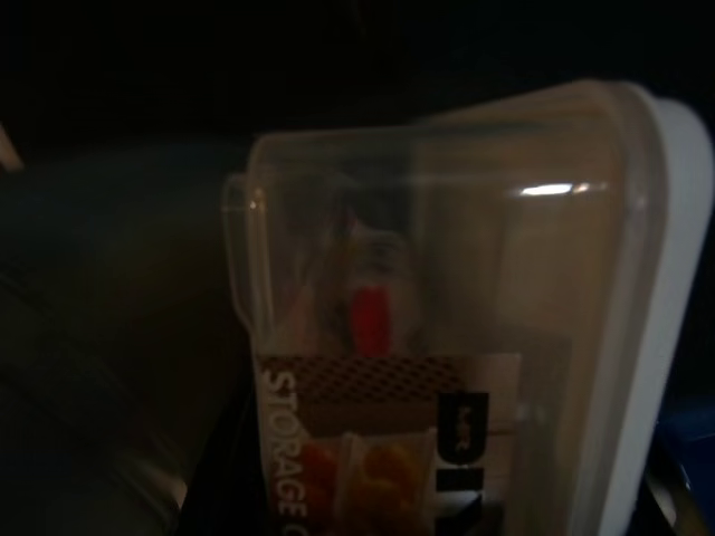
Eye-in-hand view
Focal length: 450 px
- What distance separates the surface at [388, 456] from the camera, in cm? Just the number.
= 6.7
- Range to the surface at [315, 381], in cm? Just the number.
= 6.7
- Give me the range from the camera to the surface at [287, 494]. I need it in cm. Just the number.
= 6.8
